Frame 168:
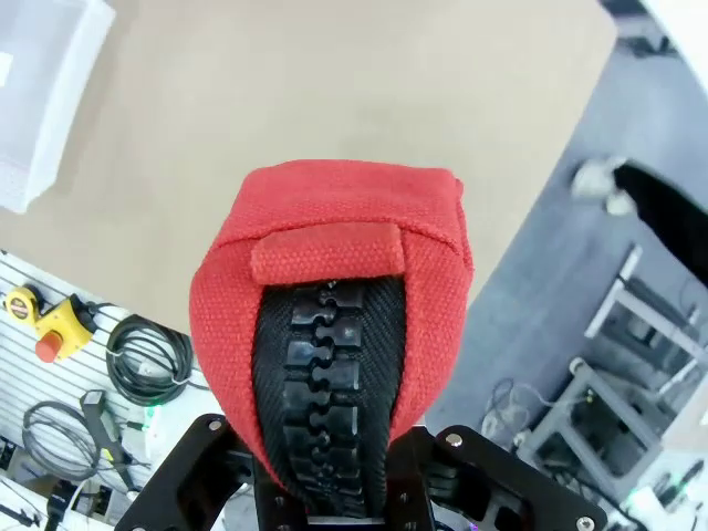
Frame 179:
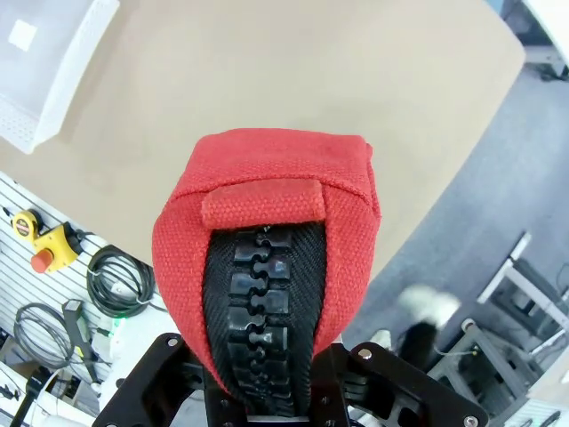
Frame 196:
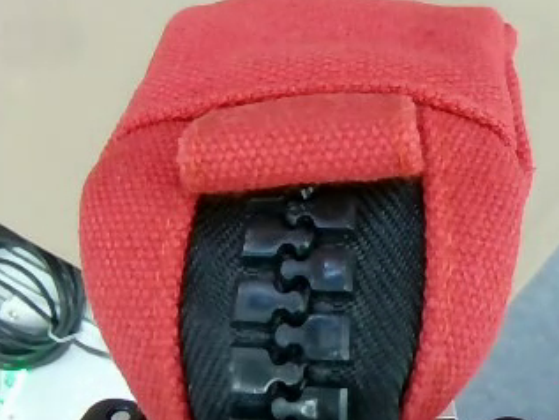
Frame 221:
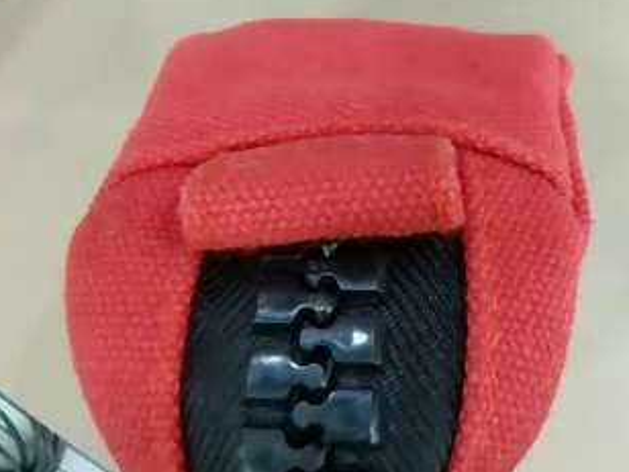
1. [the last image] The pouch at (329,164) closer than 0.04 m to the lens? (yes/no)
no
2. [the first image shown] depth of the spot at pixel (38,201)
Its depth is about 0.34 m.
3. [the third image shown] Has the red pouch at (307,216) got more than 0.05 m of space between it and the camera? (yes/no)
yes
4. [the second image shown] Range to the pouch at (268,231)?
It's 0.07 m away.
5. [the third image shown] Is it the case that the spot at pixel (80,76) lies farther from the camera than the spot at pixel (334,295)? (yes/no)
yes
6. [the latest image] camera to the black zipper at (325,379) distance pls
Roughly 0.07 m from the viewpoint.
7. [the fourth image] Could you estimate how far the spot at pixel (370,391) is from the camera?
Estimated at 0.07 m.
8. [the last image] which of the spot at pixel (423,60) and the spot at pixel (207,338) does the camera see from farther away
I'd go with the spot at pixel (423,60).
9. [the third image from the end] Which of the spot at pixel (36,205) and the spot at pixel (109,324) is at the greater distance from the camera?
The spot at pixel (109,324), it's more distant.
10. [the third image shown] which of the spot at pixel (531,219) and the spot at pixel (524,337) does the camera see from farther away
The spot at pixel (524,337) lies farther out.
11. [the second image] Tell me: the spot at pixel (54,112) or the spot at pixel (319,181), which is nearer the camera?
That would be the spot at pixel (319,181).
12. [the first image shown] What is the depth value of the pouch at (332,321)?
Somewhere near 0.07 m.
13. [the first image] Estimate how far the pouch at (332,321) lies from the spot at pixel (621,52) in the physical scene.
They're about 1.90 m apart.
